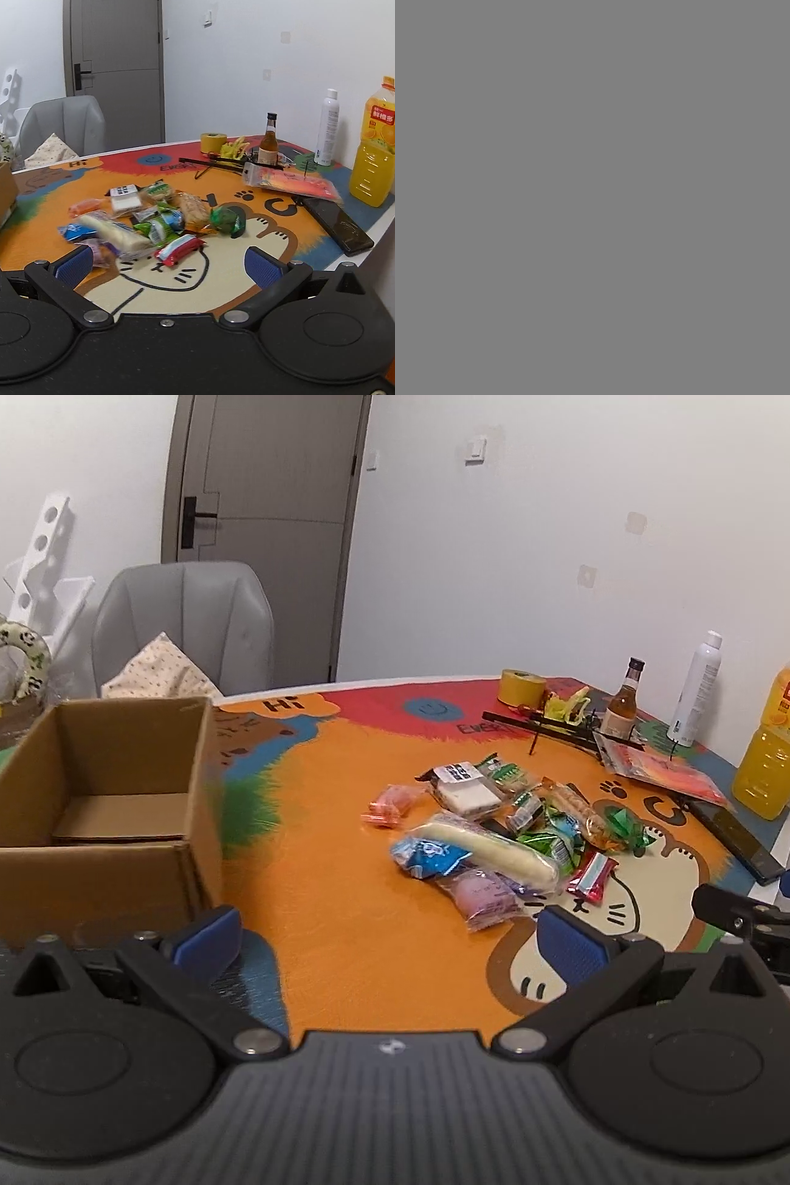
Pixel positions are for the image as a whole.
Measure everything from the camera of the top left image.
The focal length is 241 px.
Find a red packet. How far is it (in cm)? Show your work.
Position in the image: (179, 249)
Edges: (174, 240), (185, 257)
Apparent size = √((185 − 174)² + (257 − 240)²) = 20 px
True size ≈ 2.8 cm
Depth = focal length × true size / apparent size = 241 × 2.8 / 20 = 33.7 cm
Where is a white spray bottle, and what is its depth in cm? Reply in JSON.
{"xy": [326, 129], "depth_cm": 57.8}
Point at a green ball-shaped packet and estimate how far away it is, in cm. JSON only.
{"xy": [227, 219], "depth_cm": 34.9}
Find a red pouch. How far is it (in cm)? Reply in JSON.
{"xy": [294, 180], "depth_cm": 48.3}
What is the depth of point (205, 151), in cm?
70.0
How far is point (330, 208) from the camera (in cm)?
39.2
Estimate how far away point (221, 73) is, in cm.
121.5
